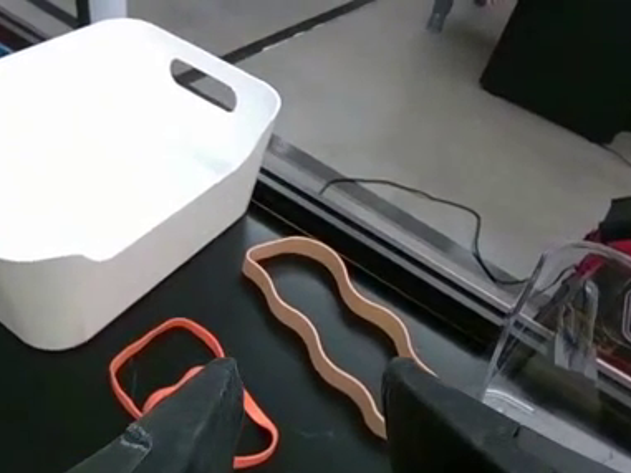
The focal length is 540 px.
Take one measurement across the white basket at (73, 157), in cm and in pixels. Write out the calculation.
Real size ~ 15.2 cm
Edges: (5, 56), (177, 269)
Size in pixels = sqrt((177 - 5)**2 + (269 - 56)**2) = 274 px
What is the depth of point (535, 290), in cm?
25.3
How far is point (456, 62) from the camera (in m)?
2.500
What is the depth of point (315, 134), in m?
1.948
